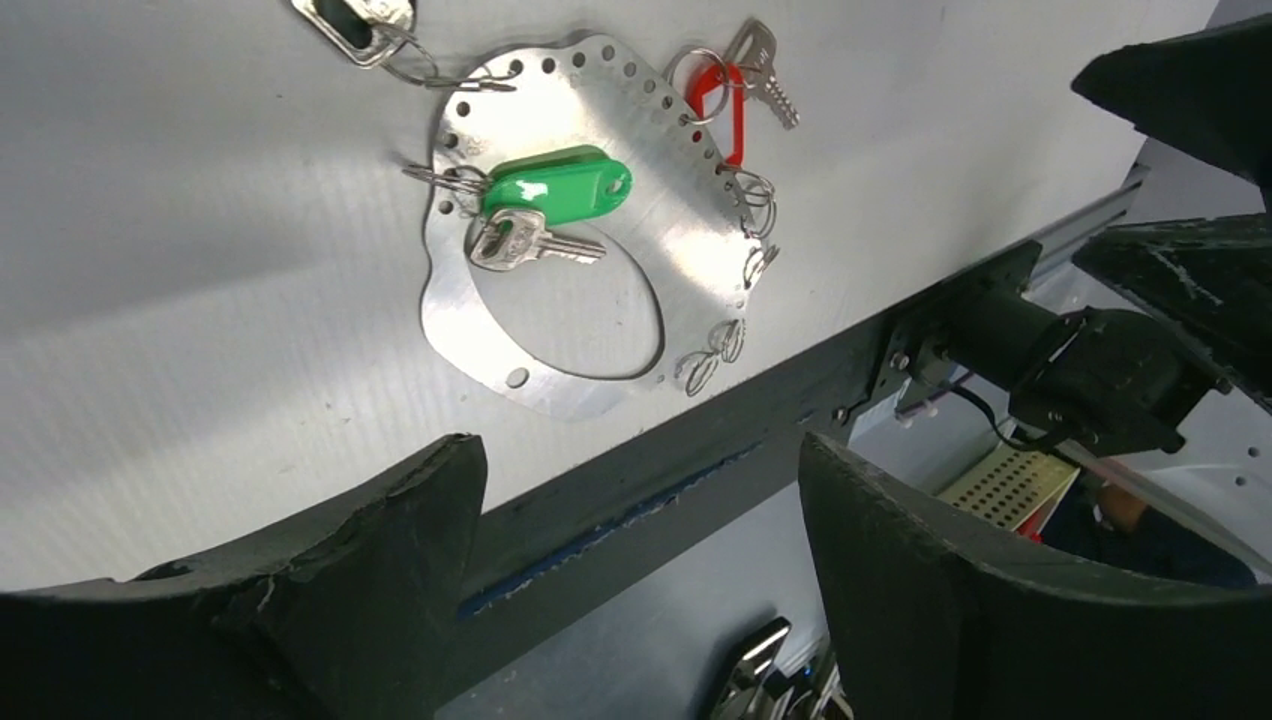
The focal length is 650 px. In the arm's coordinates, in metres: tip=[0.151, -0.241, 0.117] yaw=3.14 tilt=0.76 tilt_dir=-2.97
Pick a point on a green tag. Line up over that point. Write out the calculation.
Green tag: at (576, 191)
Going straight down, the gripper lands at: (438, 275)
Gap right in the picture ~ 0.046 m
Gap up in the picture ~ 0.016 m
Picture right, in the arm's axes = (cos(yaw), sin(yaw)) = (cos(3.14), sin(3.14)) = (-1.000, 0.002)
Picture up, in the arm's axes = (-sin(yaw), cos(yaw)) = (-0.002, -1.000)
Move = gap right * picture right + gap up * picture up = 0.046 * (-1.000, 0.002) + 0.016 * (-0.002, -1.000) = (-0.046, -0.016) m
New position = tip + move = (0.151, -0.241) + (-0.046, -0.016) = (0.105, -0.257) m
Length of the move = sqrt((-0.046)**2 + (-0.016)**2) = 0.049 m
Lined up before moving (within 0.02 m)? 0.049 >= 0.02, so no
